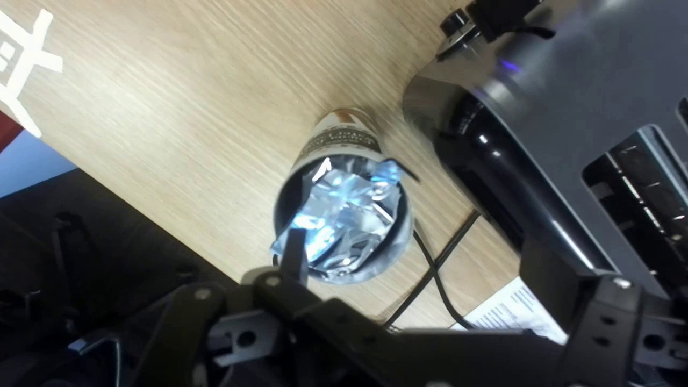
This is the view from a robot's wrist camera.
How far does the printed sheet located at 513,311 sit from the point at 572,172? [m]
0.291 meters
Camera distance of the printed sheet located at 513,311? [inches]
17.1 inches
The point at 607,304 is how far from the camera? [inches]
3.9 inches
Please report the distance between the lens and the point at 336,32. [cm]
34.7 centimeters
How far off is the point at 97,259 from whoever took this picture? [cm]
119.0 centimeters
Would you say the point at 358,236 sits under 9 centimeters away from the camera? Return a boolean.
false
